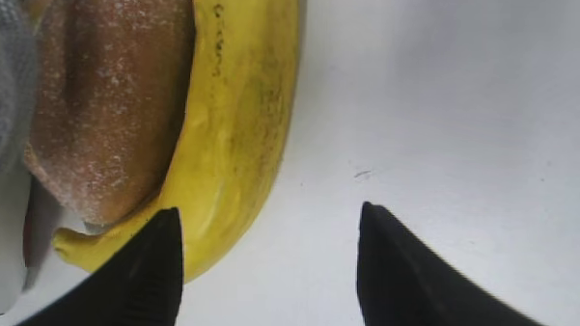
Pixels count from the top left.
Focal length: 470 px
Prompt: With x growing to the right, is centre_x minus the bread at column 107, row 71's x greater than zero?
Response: Yes

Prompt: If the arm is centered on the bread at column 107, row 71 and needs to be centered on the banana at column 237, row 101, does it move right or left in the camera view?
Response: Right

